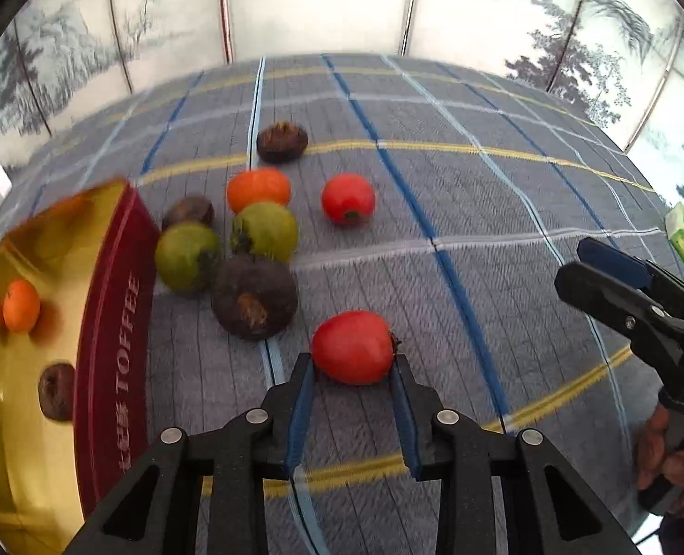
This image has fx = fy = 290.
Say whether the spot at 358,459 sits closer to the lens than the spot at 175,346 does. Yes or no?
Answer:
yes
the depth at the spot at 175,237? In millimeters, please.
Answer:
124 millimeters, roughly.
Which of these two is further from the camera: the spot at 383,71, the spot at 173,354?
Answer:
The spot at 383,71, it's more distant.
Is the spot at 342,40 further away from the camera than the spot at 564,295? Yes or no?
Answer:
yes
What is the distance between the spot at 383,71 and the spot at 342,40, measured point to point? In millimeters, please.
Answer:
Around 448 millimeters.
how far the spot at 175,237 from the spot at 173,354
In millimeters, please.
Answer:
Around 58 millimeters, point to point.
